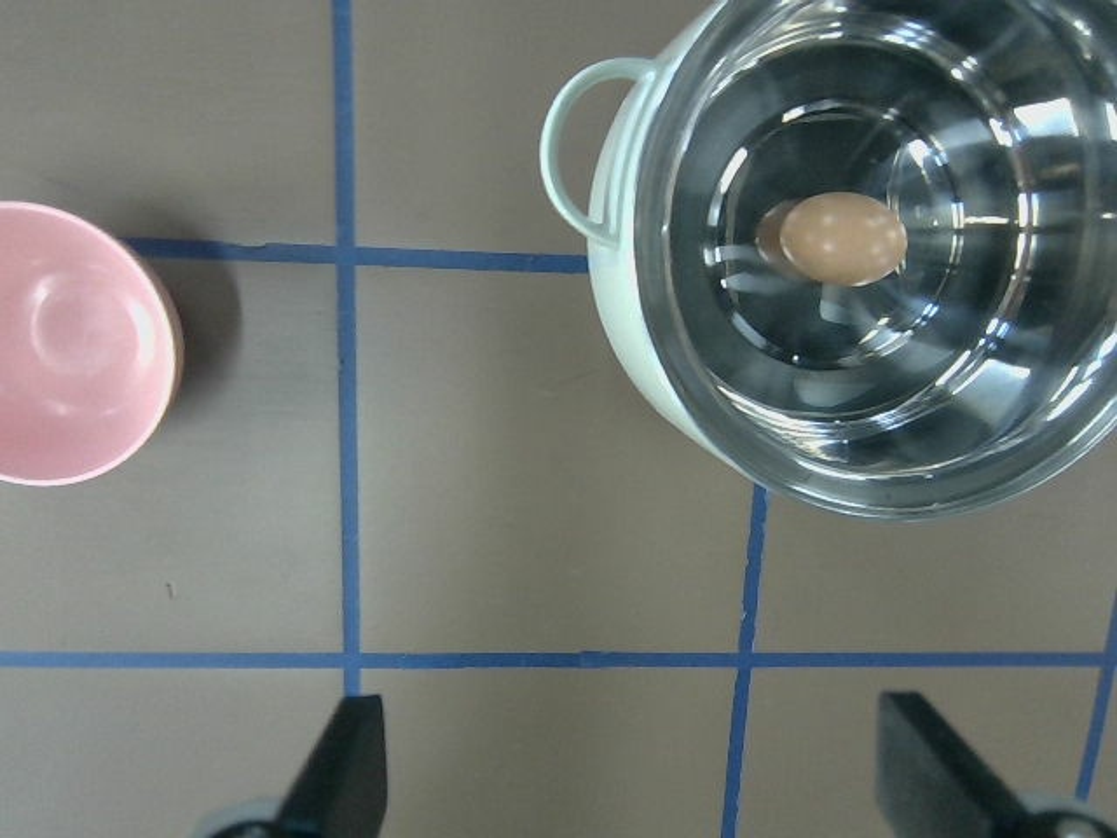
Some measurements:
Query: Could you tell me the width of the beige knob @ x=840, y=236?
Result: About 5.5 cm.
Query: What depth would a depth sensor at the camera report for the beige knob @ x=840, y=236?
Result: About 35.5 cm.
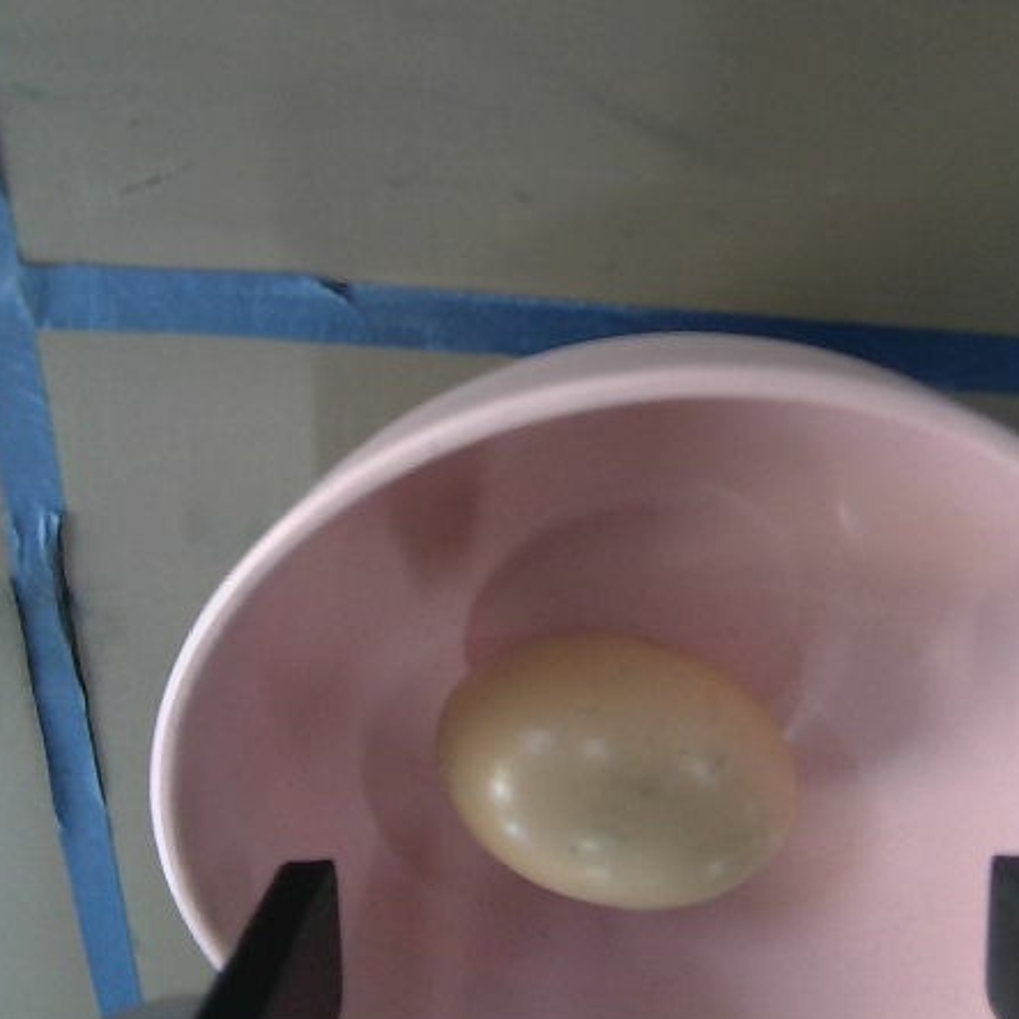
Query: Could you tell me the width of the egg @ x=617, y=771?
Result: About 4.1 cm.
Query: What depth would a depth sensor at the camera report for the egg @ x=617, y=771?
Result: About 16.1 cm.
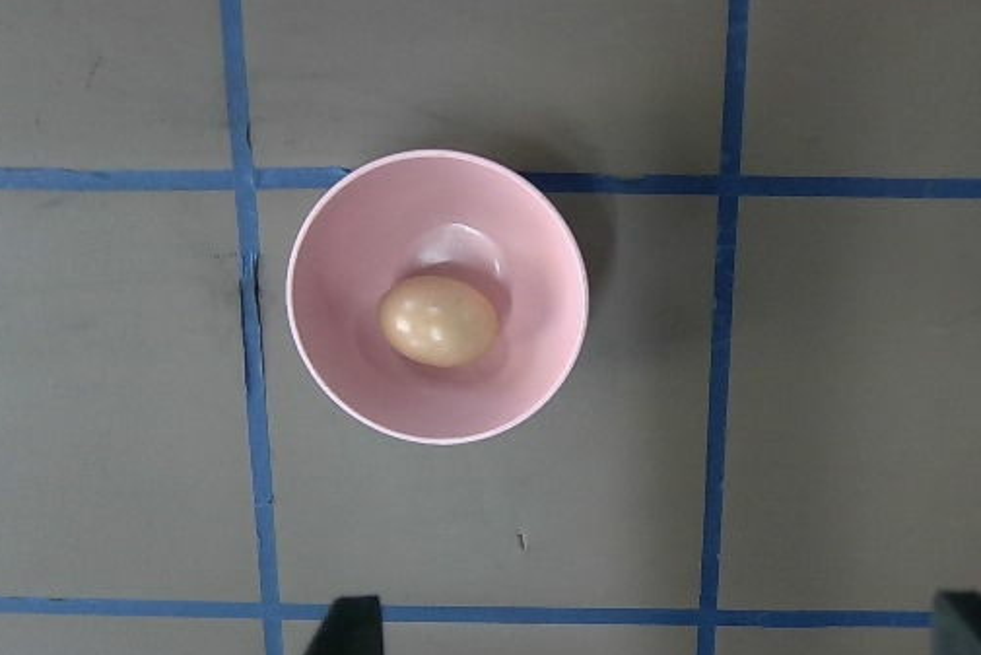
Query: What depth would a depth sensor at the camera report for the egg @ x=436, y=319?
Result: About 42.1 cm.
